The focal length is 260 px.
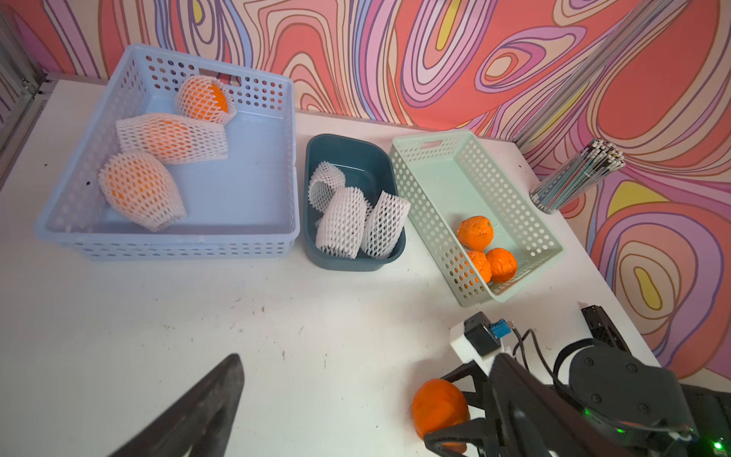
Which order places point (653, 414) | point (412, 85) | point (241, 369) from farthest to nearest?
point (412, 85), point (653, 414), point (241, 369)

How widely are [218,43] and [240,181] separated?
25.8cm

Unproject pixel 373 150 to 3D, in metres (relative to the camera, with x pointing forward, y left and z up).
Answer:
(0.508, -0.013, 0.138)

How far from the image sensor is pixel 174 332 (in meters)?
0.31

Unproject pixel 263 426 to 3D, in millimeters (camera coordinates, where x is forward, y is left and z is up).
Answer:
(293, 119, -217)

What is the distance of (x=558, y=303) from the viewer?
21.41 inches

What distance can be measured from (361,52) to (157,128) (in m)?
0.41

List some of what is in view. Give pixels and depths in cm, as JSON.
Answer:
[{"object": "dark teal tub", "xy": [356, 154], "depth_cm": 51.6}, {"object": "light blue basket", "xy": [178, 246], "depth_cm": 31.4}, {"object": "mint green basket", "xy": [436, 189], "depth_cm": 59.9}]

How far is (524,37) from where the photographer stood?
607 mm

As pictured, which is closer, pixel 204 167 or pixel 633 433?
pixel 633 433

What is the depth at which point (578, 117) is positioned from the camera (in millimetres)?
726

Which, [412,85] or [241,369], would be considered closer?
[241,369]

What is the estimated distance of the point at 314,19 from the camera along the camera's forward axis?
485mm

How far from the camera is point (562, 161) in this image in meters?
0.77

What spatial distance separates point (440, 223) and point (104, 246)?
0.46 m

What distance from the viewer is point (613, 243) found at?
2.168 feet

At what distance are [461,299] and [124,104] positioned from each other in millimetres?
612

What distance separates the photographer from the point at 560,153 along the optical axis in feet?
2.55
